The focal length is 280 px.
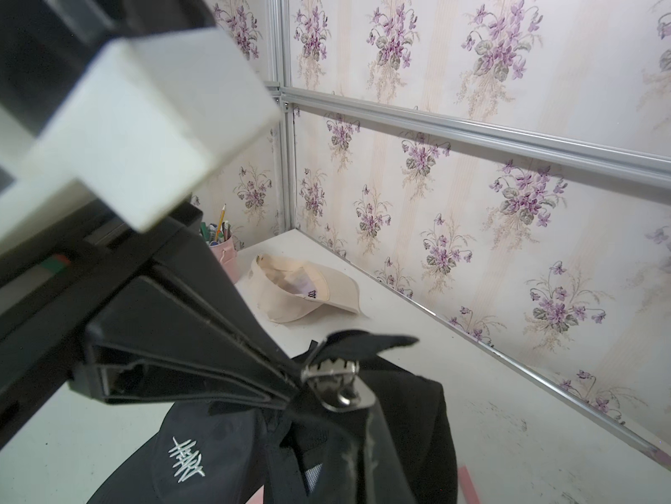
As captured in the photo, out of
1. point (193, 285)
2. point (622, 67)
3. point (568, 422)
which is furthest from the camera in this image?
point (568, 422)

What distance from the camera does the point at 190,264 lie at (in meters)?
0.110

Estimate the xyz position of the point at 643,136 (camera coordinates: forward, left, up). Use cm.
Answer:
(34.9, -41.6, 14.5)

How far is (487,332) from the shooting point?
0.601m

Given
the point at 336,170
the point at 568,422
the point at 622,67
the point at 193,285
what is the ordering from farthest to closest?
the point at 336,170
the point at 568,422
the point at 622,67
the point at 193,285

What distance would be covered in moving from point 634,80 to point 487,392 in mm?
489

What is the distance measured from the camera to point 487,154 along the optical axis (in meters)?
0.499

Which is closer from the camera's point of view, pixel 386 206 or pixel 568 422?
pixel 568 422

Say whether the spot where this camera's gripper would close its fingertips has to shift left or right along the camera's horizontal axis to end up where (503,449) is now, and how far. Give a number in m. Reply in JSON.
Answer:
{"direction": "right", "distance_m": 0.254}

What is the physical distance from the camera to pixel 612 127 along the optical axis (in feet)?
1.206

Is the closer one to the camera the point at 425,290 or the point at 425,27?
the point at 425,27

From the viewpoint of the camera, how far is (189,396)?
12.4cm

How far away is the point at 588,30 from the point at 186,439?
0.749 meters

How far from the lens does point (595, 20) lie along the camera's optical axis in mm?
350

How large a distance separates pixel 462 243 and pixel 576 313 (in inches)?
9.01

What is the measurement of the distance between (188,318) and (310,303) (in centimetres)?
48.9

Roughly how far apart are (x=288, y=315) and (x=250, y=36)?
629mm

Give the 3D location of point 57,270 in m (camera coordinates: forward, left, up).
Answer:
(0.090, 0.082, -0.005)

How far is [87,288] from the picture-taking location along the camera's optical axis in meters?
0.090

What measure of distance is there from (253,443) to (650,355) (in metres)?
0.610

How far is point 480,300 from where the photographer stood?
1.945 ft

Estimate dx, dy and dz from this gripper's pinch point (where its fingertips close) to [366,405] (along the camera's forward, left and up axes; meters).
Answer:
(-0.007, -0.002, 0.005)

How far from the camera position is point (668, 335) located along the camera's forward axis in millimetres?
392

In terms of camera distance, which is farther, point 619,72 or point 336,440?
point 619,72

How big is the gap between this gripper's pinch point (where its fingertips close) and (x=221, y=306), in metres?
0.062

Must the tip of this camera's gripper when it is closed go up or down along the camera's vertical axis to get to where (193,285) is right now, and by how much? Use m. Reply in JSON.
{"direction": "up", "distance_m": 0.039}

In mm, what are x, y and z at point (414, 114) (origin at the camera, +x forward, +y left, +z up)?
(524, -153, 244)
